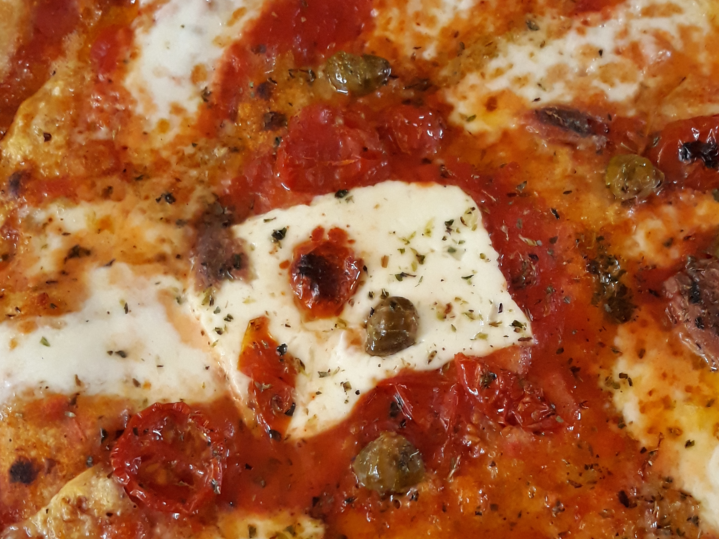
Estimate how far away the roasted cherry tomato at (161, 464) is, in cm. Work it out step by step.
Edge pixels: (173, 402), (173, 513)
True span ≈ 2.3 cm
Span in the image = 513 - 402 = 111 px
Focal length ≈ 1060 px
Depth = focal length * true span / span in the image = 1060 * 2.3 / 111 = 22.0 cm
